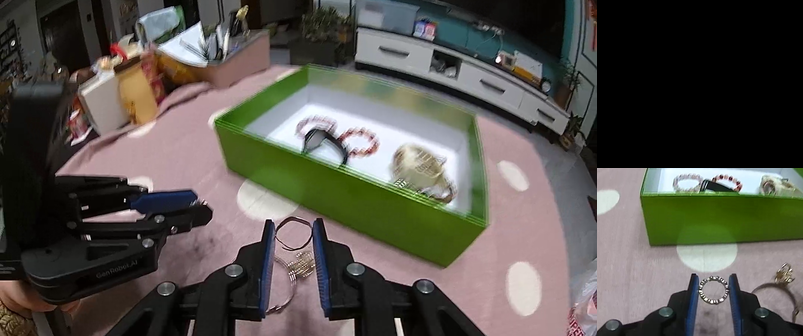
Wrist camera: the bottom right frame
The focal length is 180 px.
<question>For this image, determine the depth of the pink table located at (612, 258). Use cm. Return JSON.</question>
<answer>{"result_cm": 18.9}</answer>
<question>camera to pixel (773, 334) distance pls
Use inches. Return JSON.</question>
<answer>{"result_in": 2.6}</answer>
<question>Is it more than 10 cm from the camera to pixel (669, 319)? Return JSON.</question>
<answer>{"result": false}</answer>
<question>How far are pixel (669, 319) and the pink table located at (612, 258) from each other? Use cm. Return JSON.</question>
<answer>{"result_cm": 14.2}</answer>
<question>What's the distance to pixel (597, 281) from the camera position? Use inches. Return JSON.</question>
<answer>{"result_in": 6.7}</answer>
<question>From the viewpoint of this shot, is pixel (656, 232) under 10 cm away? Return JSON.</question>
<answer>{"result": false}</answer>
